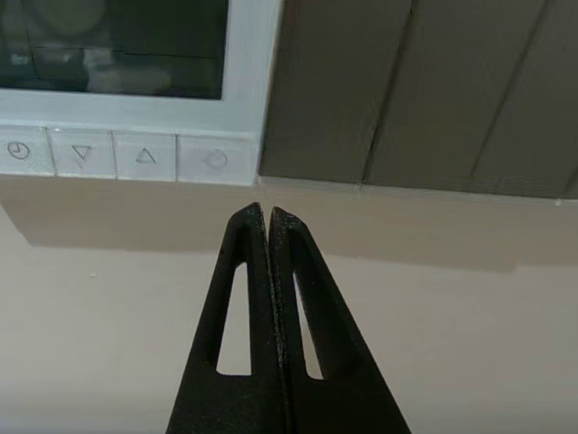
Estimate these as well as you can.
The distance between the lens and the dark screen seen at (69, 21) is 4.1in.
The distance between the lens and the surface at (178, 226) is 6.5in.
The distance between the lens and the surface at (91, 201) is 6.1in.
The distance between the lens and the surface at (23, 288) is 7.0in.
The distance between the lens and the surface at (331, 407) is 3.0in.
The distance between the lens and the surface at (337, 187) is 5.6in.
